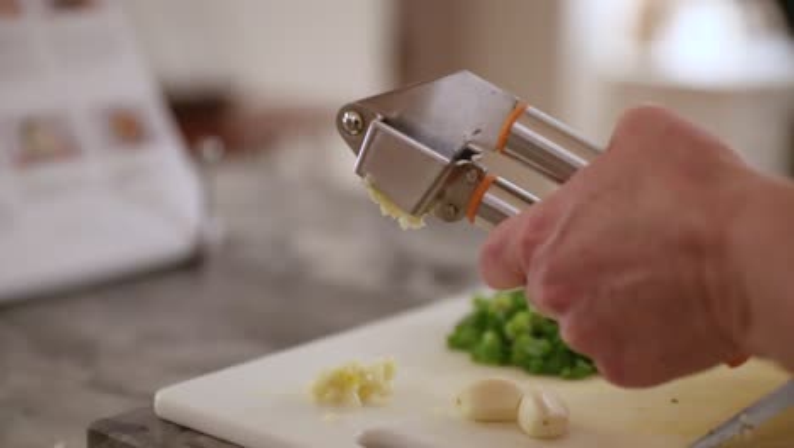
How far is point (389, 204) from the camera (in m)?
0.643
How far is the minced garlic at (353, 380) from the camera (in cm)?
65.6
